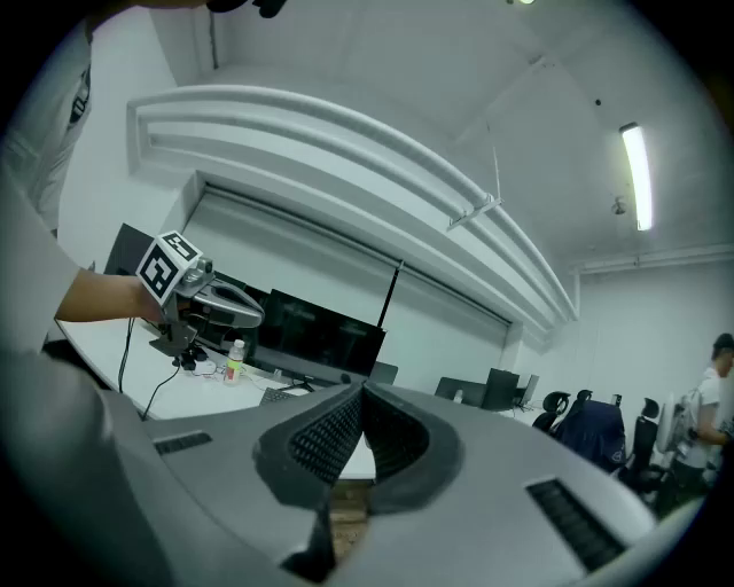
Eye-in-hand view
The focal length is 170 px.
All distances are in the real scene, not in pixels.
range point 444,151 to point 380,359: 196 cm
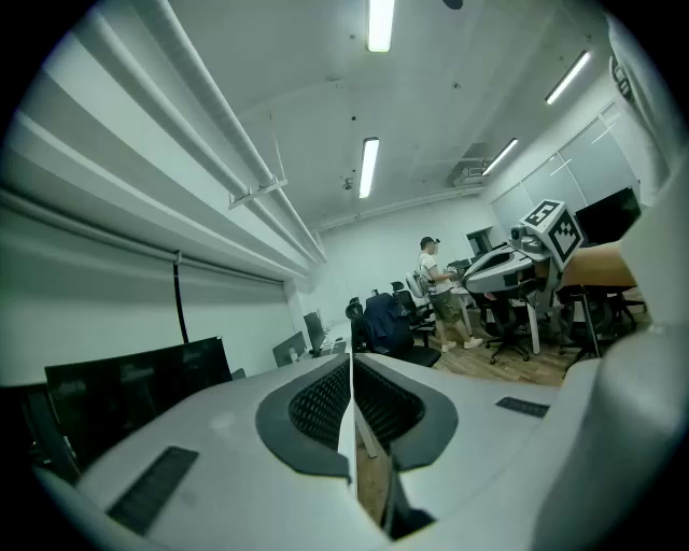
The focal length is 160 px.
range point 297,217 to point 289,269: 125 cm
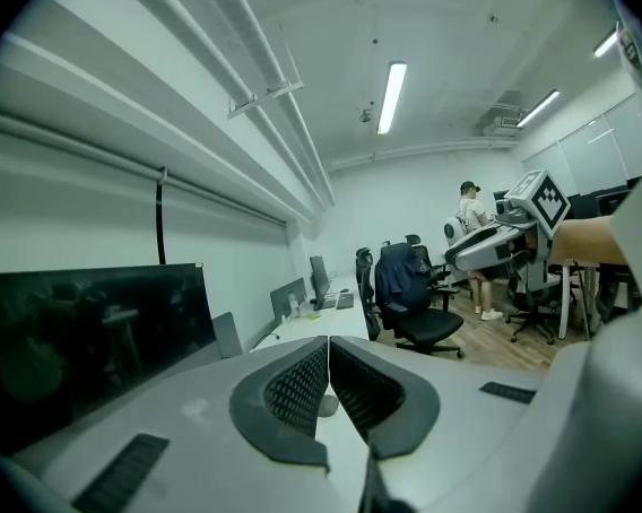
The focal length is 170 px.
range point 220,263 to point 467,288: 386 cm
